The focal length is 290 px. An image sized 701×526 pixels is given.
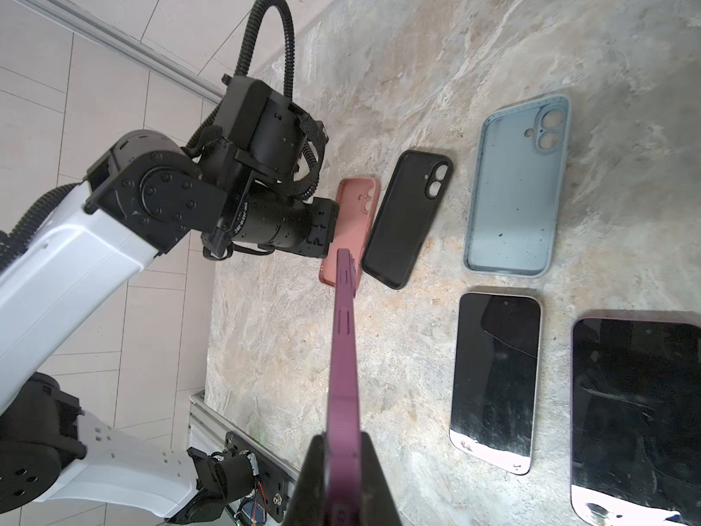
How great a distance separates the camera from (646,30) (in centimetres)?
25.5

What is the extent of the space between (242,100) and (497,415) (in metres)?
0.349

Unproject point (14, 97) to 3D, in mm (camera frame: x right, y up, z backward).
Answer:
(-614, 284, -522)

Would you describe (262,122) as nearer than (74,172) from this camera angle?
Yes

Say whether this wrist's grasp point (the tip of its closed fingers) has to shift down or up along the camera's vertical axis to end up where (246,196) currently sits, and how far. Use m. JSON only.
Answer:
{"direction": "up", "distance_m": 0.116}

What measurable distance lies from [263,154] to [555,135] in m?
0.264

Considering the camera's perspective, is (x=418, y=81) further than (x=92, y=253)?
Yes

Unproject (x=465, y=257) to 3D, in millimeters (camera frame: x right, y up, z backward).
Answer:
(118, 4, -314)

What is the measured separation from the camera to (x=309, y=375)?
0.449m

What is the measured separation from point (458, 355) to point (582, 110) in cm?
22.8

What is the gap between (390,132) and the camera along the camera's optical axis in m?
0.407

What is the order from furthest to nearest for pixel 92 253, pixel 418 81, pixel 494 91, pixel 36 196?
pixel 36 196, pixel 418 81, pixel 494 91, pixel 92 253

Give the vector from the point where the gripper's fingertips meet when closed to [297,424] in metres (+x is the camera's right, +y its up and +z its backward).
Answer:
(-0.079, -0.187, -0.364)

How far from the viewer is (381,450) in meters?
0.350

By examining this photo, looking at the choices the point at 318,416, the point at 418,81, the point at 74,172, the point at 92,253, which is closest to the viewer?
the point at 92,253

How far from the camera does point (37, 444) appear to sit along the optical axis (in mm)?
218

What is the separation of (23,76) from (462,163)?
78.4cm

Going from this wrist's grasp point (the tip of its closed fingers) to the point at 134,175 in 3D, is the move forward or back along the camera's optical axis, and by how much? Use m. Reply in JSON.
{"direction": "forward", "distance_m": 0.116}

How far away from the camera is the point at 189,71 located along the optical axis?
2.345ft

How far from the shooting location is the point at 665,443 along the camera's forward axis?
206 millimetres

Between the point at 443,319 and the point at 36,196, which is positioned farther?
the point at 36,196

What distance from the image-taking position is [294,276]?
504 millimetres

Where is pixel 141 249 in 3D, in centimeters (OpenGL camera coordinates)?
(-16.6, 1.0, -22.4)

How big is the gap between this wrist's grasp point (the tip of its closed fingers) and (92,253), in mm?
224

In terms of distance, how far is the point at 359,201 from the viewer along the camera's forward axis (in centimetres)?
42.3

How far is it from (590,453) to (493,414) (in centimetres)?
6.9

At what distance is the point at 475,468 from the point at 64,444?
38.7 centimetres
